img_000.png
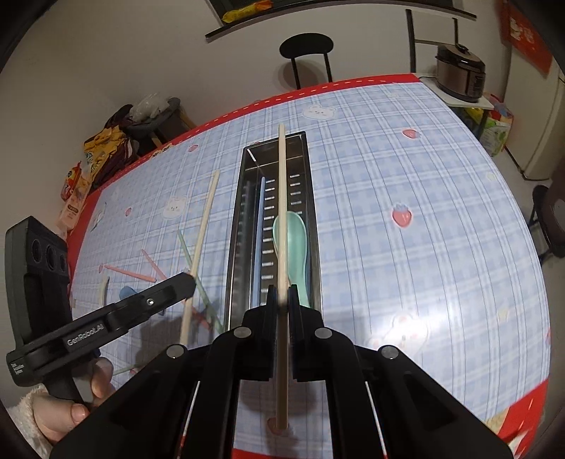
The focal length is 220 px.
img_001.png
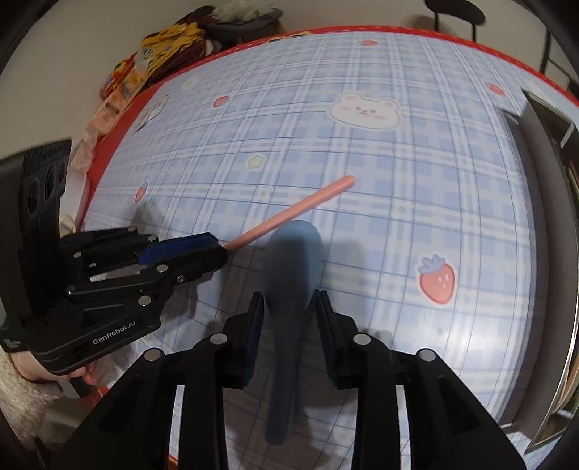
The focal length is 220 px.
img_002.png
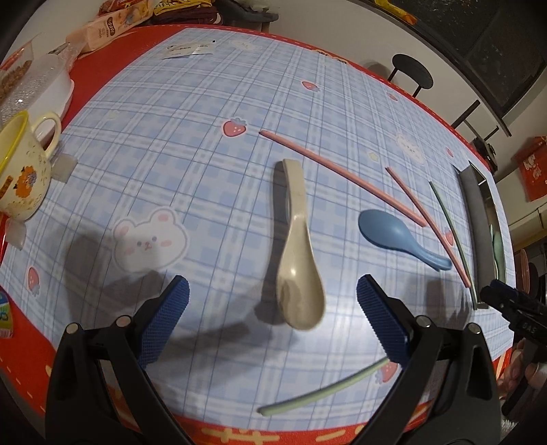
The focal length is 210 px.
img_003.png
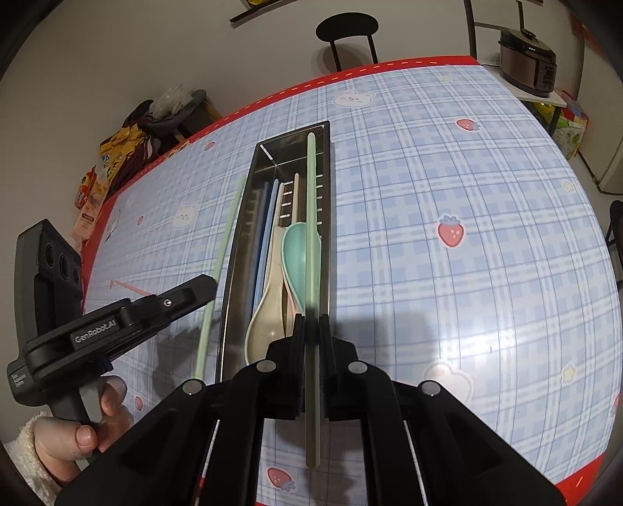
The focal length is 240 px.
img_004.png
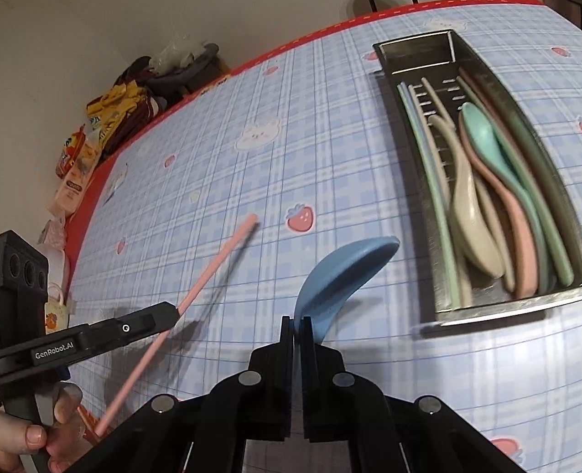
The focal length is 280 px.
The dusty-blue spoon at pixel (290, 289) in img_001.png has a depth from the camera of 0.124 m.
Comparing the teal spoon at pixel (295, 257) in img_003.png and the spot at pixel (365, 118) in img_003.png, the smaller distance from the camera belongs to the teal spoon at pixel (295, 257) in img_003.png.
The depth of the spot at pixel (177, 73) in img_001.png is 0.399 m.
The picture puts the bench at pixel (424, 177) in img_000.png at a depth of 0.235 m.
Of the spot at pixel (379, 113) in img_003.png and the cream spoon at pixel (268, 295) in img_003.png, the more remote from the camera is the spot at pixel (379, 113) in img_003.png.
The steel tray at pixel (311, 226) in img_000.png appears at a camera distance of 0.214 m.
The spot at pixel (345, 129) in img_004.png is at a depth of 0.260 m.
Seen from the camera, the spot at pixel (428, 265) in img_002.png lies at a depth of 0.198 m.
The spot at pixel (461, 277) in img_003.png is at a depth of 0.165 m.
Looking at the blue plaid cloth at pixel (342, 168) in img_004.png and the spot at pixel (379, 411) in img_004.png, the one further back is the blue plaid cloth at pixel (342, 168) in img_004.png.
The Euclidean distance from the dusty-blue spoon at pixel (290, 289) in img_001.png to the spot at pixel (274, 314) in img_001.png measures 0.019 m.
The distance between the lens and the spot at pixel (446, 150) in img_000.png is 0.238 m.
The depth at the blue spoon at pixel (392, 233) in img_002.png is 0.182 m.
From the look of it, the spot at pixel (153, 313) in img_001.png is 0.094 m from the camera.
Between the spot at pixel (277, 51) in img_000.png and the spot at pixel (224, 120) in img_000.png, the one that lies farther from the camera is the spot at pixel (277, 51) in img_000.png.
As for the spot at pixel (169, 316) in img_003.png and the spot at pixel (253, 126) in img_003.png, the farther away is the spot at pixel (253, 126) in img_003.png.
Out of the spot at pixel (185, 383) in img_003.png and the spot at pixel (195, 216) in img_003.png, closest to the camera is the spot at pixel (185, 383) in img_003.png.
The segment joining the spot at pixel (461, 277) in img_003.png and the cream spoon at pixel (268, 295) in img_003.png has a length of 0.166 m.
